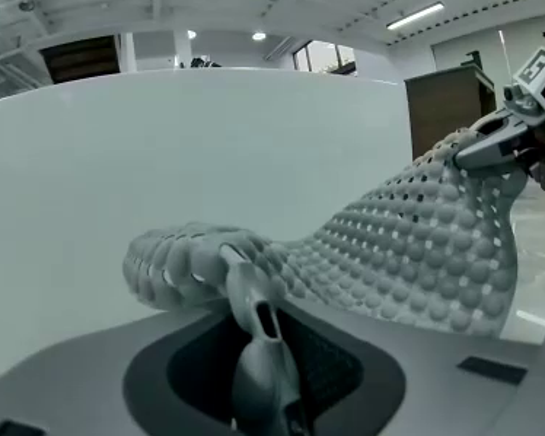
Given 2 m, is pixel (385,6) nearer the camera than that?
Nope.
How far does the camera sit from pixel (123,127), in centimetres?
Its depth is about 29.7 cm.
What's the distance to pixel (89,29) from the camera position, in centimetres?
Its depth is about 178.6 cm.
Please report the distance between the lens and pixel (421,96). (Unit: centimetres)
That's 113.5 cm.
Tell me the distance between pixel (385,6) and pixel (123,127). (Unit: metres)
The distance is about 4.897 m.
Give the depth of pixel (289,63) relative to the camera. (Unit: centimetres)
I'd estimate 560.7 cm.
